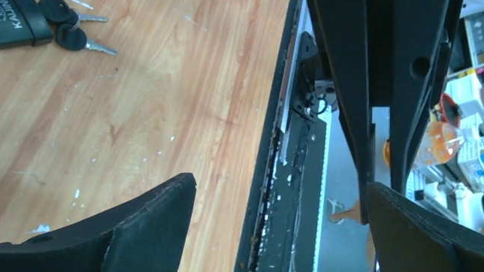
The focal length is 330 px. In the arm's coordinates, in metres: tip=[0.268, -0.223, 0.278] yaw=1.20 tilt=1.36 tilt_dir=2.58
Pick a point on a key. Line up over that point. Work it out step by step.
Key: at (72, 39)
Going straight down, the gripper lands at: (109, 235)
Gap right in the picture ≈ -0.086 m
Gap up in the picture ≈ 0.195 m
Picture right, in the arm's axes = (cos(yaw), sin(yaw)) = (cos(1.20), sin(1.20)) = (0.362, 0.932)
Picture up, in the arm's axes = (-sin(yaw), cos(yaw)) = (-0.932, 0.362)
Move = gap right * picture right + gap up * picture up = -0.086 * (0.362, 0.932) + 0.195 * (-0.932, 0.362) = (-0.213, -0.010) m
Target = tip + move = (0.268, -0.223) + (-0.213, -0.010) = (0.055, -0.233) m
Distance to move = sqrt((-0.213)^2 + (-0.010)^2) = 0.213 m
Lined up before the move (within 0.02 m)? 0.213 >= 0.02, so no
